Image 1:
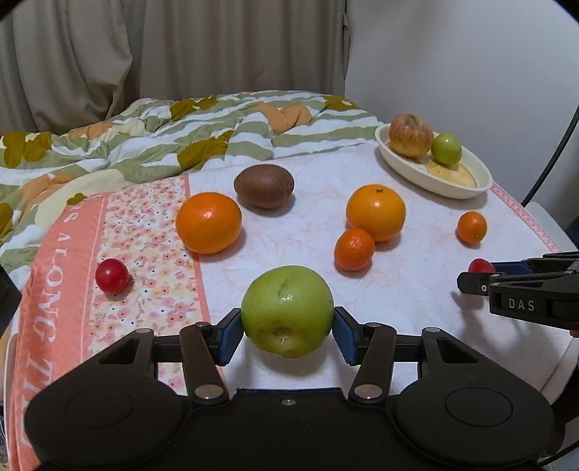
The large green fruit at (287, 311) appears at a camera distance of 12 centimeters.
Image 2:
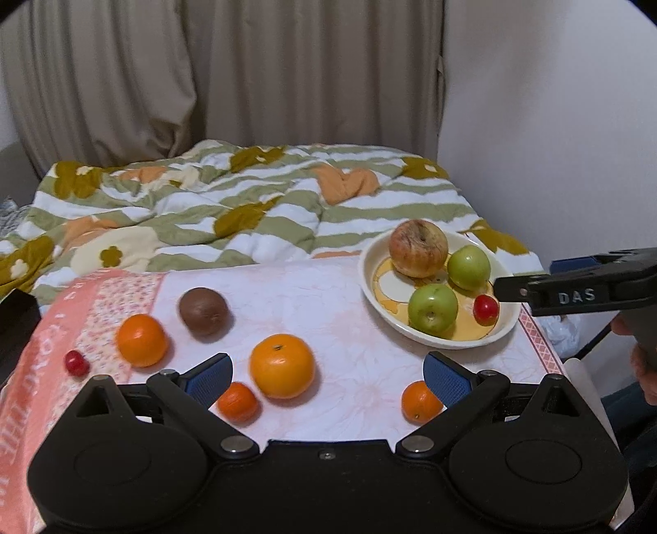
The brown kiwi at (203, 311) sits 29 centimeters from the camera.
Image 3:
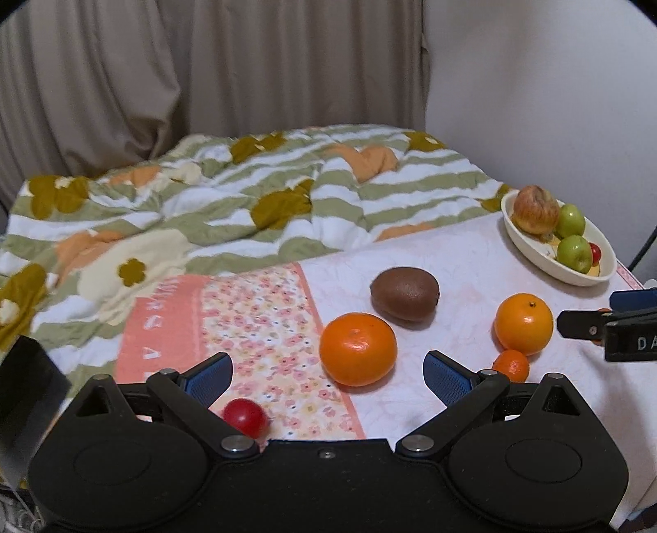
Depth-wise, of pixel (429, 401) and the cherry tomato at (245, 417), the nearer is the cherry tomato at (245, 417).
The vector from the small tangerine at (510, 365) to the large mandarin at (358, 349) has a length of 12 centimeters.
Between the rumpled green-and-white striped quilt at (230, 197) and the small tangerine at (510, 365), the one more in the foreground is the small tangerine.
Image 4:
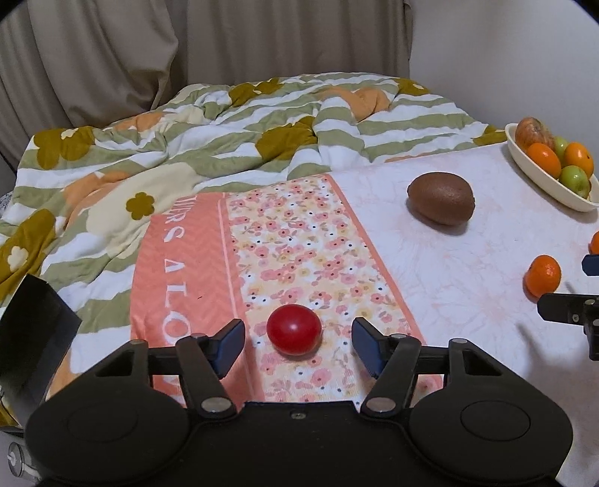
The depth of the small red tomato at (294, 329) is 16 centimeters.
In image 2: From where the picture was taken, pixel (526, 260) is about 55 centimeters away.
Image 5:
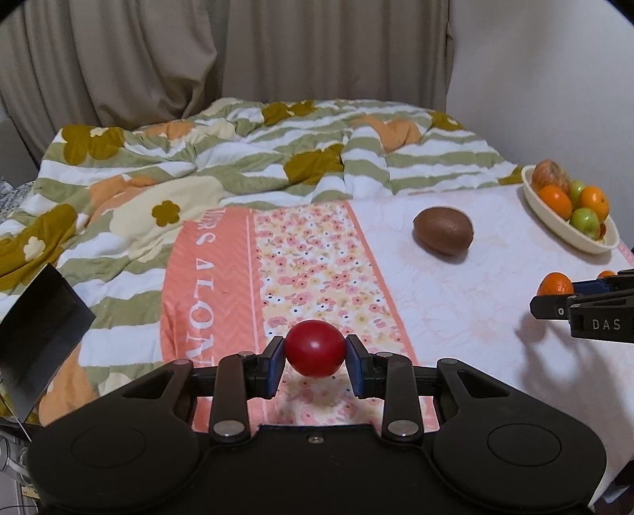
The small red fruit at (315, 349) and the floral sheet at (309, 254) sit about 15 centimeters from each other.
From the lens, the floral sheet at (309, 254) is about 28 centimeters away.
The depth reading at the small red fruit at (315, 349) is 14 centimeters.
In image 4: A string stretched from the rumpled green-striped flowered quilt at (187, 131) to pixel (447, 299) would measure 78 centimeters.
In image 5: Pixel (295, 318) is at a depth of 23 centimeters.
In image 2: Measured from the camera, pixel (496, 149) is 88 centimeters away.
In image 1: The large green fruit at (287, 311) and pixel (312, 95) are 125 centimeters apart.
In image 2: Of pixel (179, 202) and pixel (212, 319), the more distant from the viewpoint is pixel (179, 202).
